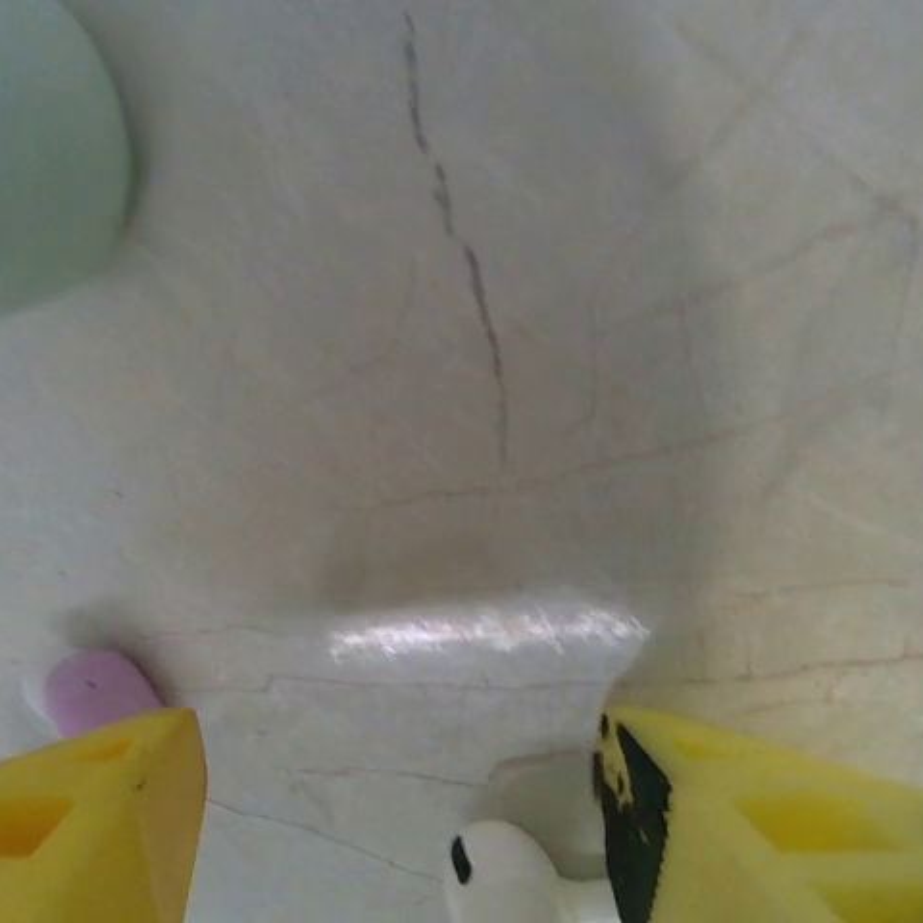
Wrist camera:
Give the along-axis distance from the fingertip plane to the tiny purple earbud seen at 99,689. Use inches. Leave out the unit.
0.8
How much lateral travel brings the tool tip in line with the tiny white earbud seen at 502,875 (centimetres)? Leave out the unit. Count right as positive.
+1.3
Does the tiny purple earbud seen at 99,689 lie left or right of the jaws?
left
